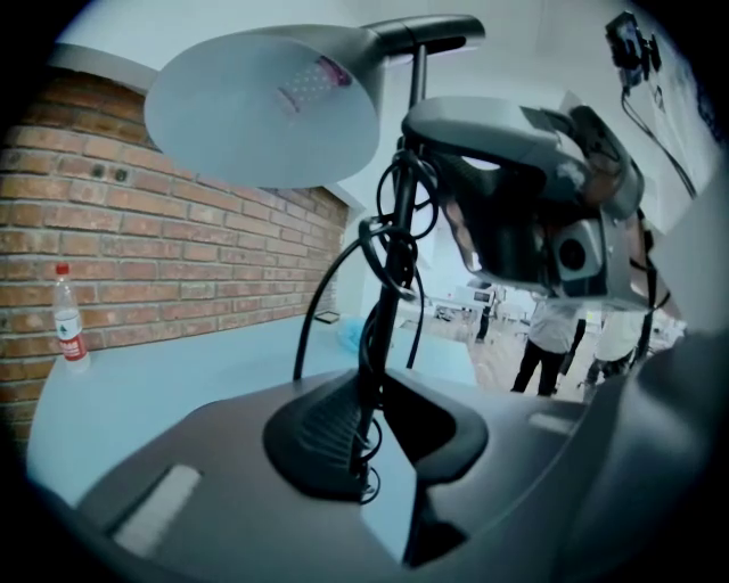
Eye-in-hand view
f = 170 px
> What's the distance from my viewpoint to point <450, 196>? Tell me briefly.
Around 0.3 ft.
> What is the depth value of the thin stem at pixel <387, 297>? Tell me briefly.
About 0.3 ft from the camera.
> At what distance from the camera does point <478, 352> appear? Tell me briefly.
Estimated at 8.1 ft.
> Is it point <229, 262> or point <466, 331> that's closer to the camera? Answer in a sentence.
The closer one is point <229, 262>.
